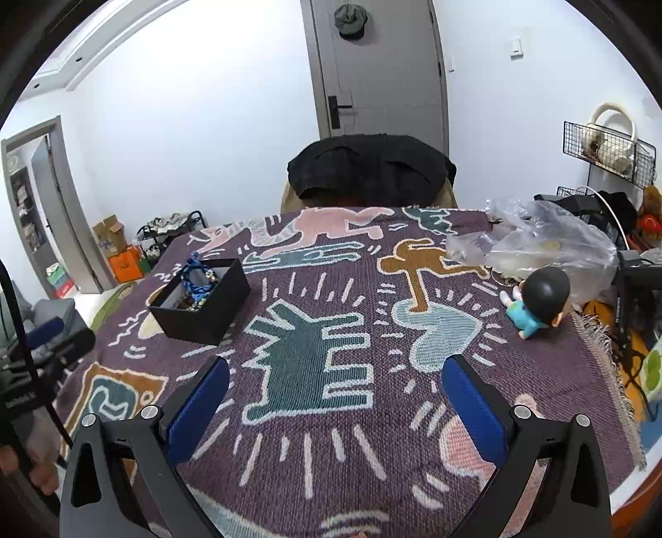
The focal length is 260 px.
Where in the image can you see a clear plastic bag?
[538, 244]

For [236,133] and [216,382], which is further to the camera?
[236,133]

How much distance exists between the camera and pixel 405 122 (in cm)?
142.4

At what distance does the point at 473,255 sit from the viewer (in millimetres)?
317

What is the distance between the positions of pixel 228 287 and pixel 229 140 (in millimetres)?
1673

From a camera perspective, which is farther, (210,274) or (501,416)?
(210,274)

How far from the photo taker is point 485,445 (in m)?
0.06

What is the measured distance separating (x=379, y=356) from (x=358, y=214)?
35.2 cm

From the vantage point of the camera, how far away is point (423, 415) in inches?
7.78

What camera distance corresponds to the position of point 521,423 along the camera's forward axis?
0.06 m

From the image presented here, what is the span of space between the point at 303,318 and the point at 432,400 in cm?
18.8

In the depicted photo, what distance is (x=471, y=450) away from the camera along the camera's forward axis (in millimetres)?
160

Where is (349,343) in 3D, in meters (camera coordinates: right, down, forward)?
(0.016, 0.066, 0.283)

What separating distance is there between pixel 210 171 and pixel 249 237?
1503 millimetres

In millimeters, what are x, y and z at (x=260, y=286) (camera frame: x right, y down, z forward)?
(-118, 3, 392)

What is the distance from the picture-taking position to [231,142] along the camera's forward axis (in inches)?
59.13

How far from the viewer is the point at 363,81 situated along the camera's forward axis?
49.57 inches
